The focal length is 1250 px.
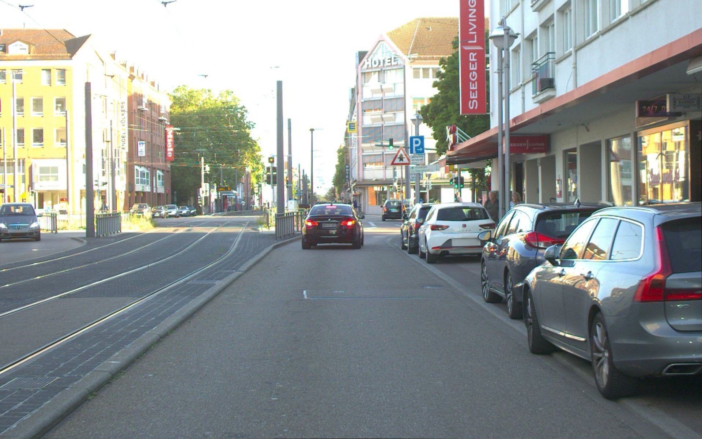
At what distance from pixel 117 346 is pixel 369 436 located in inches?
197

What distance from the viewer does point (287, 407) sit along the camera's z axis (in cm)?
933

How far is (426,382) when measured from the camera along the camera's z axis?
10683 mm

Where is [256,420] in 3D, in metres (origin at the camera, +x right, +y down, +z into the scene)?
(-0.65, 1.45, 8.86)

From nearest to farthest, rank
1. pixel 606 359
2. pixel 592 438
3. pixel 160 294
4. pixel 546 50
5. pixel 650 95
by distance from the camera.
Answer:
pixel 592 438 → pixel 606 359 → pixel 160 294 → pixel 650 95 → pixel 546 50

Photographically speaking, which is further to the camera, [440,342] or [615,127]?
[615,127]

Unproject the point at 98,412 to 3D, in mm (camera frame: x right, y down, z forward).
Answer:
(-1824, 1428, 9132)

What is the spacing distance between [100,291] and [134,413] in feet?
39.3

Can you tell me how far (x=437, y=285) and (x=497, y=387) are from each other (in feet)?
42.1

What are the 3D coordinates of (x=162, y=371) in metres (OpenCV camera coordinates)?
(-1.71, 1.42, 11.49)

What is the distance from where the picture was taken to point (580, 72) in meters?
33.9

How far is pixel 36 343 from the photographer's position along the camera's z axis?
12965mm

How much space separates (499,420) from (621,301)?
1.21 metres

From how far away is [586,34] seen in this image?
107 feet

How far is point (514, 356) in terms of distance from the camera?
12562 millimetres

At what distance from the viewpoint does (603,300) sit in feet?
29.8

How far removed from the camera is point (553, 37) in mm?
38544

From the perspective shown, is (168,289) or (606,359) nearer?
(606,359)

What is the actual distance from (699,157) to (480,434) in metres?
15.7

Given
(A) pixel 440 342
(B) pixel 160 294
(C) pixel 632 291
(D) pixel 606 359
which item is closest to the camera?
(C) pixel 632 291

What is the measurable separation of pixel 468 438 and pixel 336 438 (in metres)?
0.86

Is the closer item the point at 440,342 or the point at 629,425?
the point at 629,425

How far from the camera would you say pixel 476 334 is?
1464 centimetres
